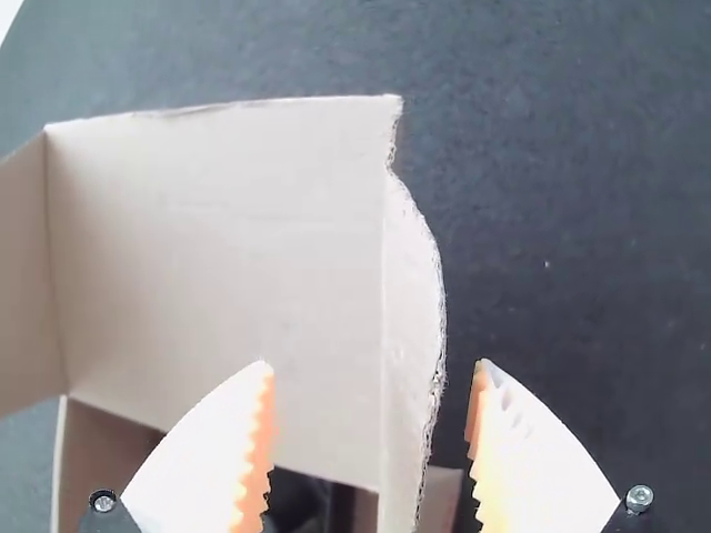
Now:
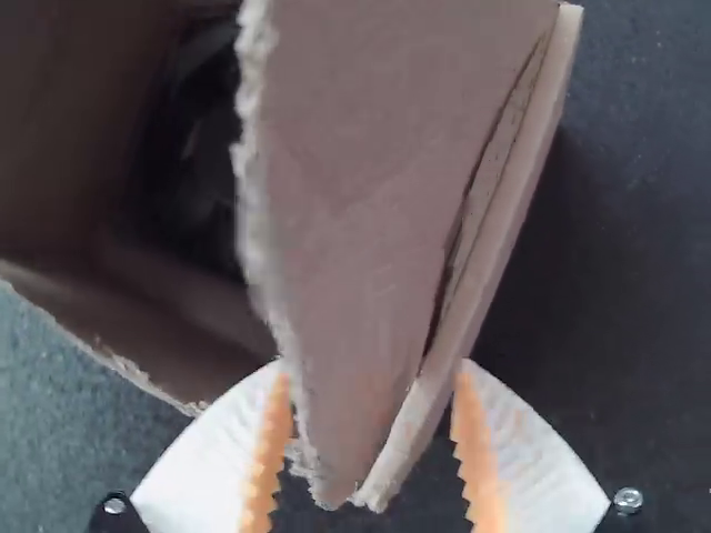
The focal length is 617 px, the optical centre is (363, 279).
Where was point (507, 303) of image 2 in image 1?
out of view
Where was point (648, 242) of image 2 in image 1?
out of view
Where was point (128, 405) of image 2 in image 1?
out of view
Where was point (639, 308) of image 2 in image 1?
out of view
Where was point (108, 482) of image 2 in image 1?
out of view
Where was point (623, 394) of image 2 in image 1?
out of view
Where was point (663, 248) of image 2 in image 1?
out of view
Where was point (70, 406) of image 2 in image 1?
out of view
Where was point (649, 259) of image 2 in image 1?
out of view
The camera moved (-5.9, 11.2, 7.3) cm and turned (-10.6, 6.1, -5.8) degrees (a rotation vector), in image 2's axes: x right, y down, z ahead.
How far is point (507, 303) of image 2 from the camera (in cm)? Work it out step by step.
Match in image 1: out of view, so can't triangulate
Estimated depth: about 21.3 cm
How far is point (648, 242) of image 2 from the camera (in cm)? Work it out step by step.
Match in image 1: out of view, so can't triangulate
Estimated depth: about 20.2 cm
